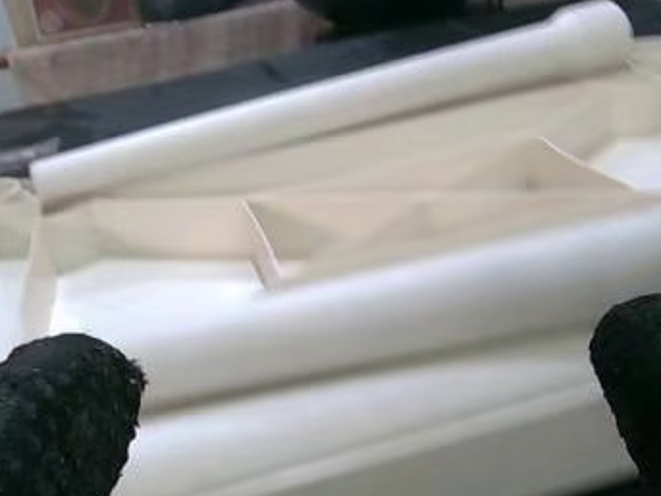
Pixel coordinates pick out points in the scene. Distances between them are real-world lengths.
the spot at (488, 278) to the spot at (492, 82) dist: 0.315 m
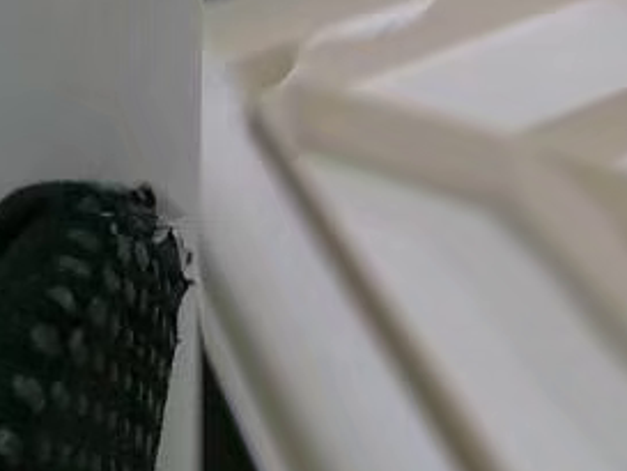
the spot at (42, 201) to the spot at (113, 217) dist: 0.006 m
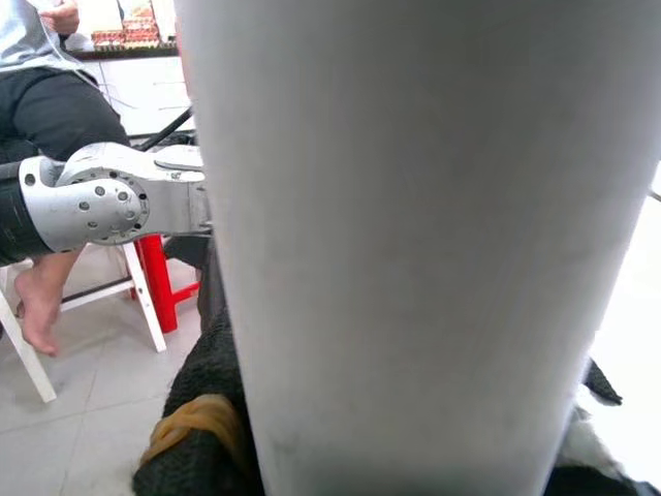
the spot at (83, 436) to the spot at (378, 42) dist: 1.248 m
